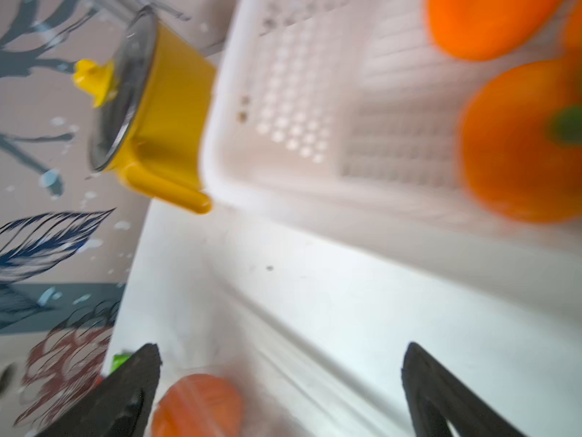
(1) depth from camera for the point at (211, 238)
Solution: 30.8 cm
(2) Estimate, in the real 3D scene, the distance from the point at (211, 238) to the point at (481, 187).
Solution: 27.4 cm
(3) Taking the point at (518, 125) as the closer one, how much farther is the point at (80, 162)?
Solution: 31.6 cm
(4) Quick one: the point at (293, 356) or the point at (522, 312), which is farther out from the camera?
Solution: the point at (293, 356)
